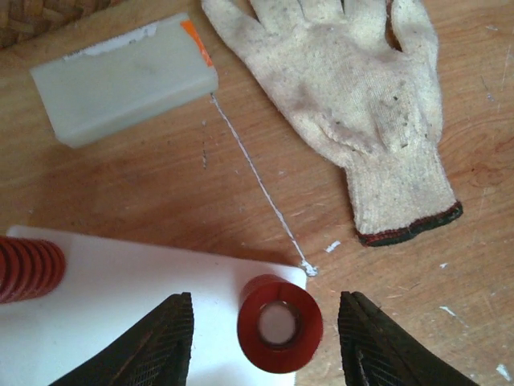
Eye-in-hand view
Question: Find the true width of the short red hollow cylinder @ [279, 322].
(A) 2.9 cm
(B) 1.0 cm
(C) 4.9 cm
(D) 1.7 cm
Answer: A

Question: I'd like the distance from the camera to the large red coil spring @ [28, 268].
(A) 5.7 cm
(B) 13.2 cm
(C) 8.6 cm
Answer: B

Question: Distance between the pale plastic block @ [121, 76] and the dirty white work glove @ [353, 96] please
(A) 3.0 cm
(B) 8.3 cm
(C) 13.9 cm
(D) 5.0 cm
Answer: C

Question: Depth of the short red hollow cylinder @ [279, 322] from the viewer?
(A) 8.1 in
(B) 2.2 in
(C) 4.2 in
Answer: C

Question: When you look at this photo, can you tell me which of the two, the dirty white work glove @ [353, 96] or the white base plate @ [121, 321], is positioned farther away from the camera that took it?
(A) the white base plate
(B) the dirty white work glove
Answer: B

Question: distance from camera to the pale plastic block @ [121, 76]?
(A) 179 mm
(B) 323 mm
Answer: A

